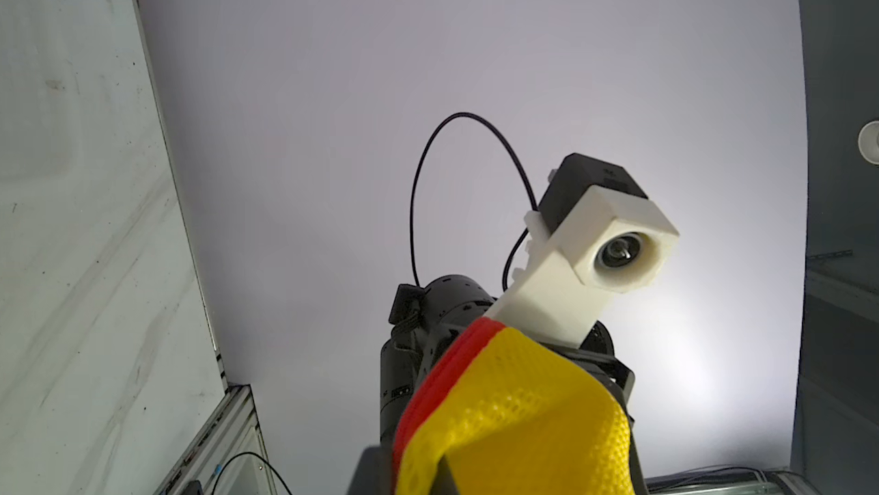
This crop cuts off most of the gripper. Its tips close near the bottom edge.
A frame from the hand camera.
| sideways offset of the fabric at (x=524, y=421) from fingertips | 2.5 centimetres right. |
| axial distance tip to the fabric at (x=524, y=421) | 0.8 centimetres. |
